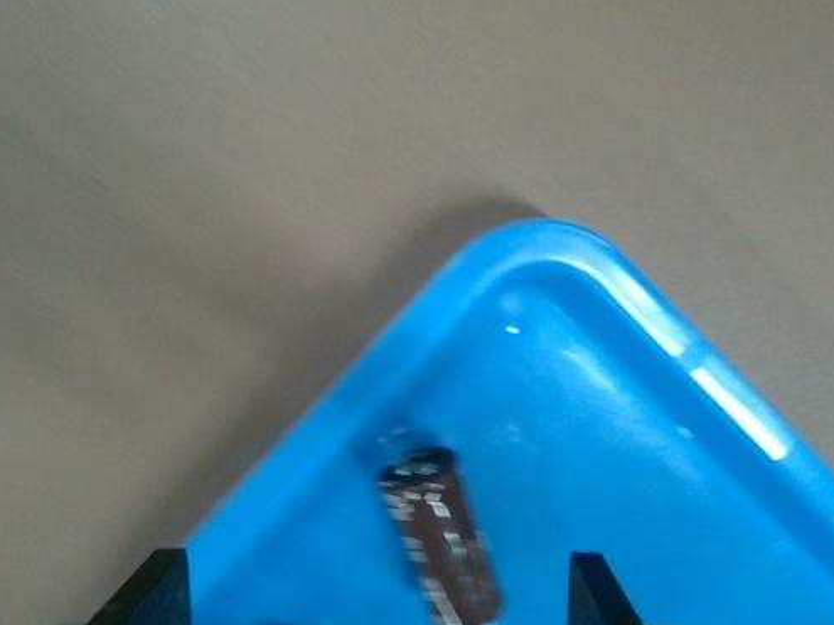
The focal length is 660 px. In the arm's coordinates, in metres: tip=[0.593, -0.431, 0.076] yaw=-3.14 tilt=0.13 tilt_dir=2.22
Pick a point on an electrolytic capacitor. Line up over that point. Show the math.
Electrolytic capacitor: at (420, 486)
Going straight down, the gripper lands at: (375, 483)
Offset right in the image: about 0.015 m
Offset up in the image: about 0.003 m
Image right, in the arm's axes = (cos(yaw), sin(yaw)) = (cos(-3.14), sin(-3.14)) = (-1.000, -0.002)
Image up, in the arm's axes = (-sin(yaw), cos(yaw)) = (0.002, -1.000)
Move = offset right * image right + offset up * image up = 0.015 * (-1.000, -0.002) + 0.003 * (0.002, -1.000) = (-0.015, -0.003) m
New position = tip + move = (0.593, -0.431) + (-0.015, -0.003) = (0.578, -0.434) m
Length of the move = sqrt((-0.015)^2 + (-0.003)^2) = 0.015 m
Lined up before the move (within 0.02 m)? 0.015 < 0.02, so yes
